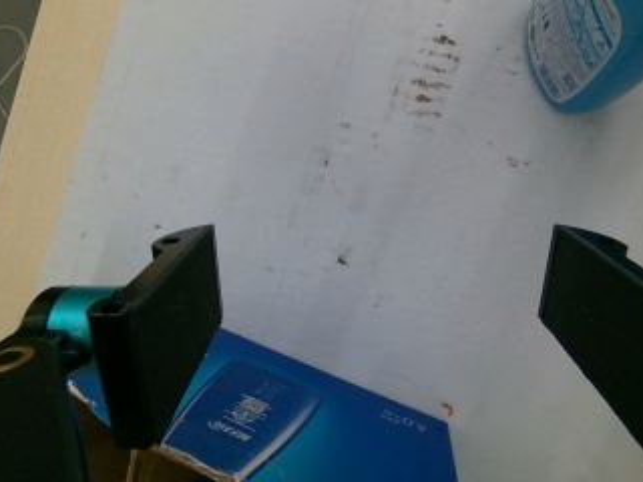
- Would you say the bottle at (x=603, y=49) lies more than 5 in from where the camera is? Yes or no?
- Yes.
- Say the depth of the box at (x=320, y=422). Tell me briefly.
- Somewhere near 10.1 in.
- Along the viewing direction, how far away is the surface at (x=77, y=296)? Tell me briefly.
- 3.3 in.
- Given 18 in, is the surface at (x=282, y=250) nearer the camera than that? Yes or no?
- Yes.
